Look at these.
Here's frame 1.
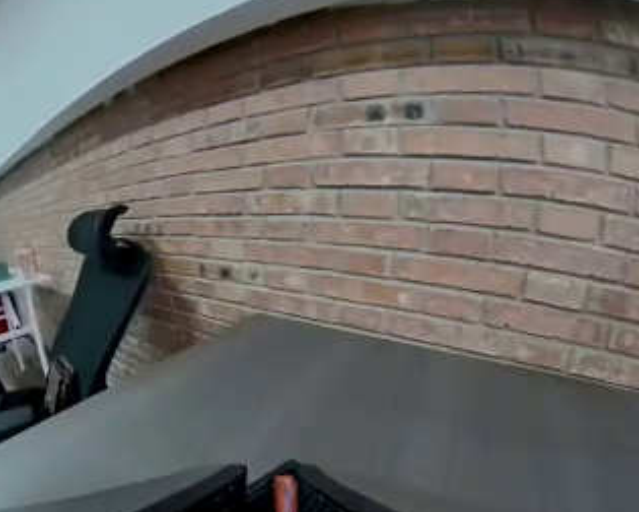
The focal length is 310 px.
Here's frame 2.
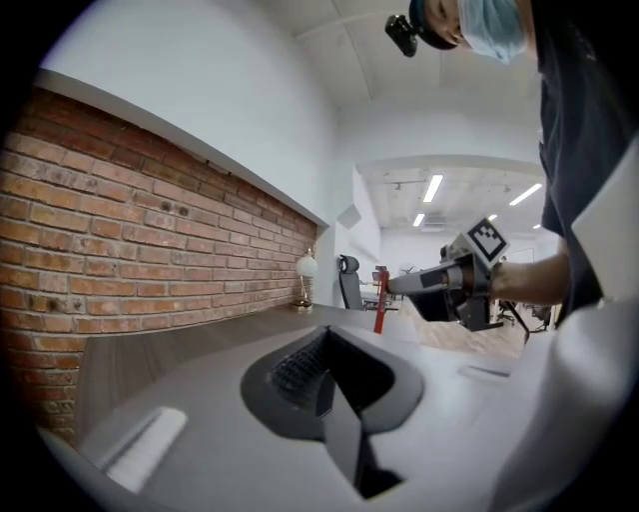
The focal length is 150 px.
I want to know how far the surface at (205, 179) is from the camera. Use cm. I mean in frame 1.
77.4 cm
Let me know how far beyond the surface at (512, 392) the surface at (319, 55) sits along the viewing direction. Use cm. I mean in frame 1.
18.9 cm
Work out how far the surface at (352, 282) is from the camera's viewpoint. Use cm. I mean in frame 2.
128.6 cm
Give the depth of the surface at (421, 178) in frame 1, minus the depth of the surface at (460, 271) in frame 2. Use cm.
40.9 cm
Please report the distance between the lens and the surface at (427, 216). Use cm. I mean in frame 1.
57.0 cm
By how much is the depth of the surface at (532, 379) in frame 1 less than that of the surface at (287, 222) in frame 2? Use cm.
54.5 cm
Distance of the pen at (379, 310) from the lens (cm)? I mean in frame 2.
20.6 cm
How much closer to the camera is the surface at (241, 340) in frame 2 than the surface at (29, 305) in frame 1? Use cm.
61.5 cm
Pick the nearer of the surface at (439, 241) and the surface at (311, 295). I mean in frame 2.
The surface at (311, 295)
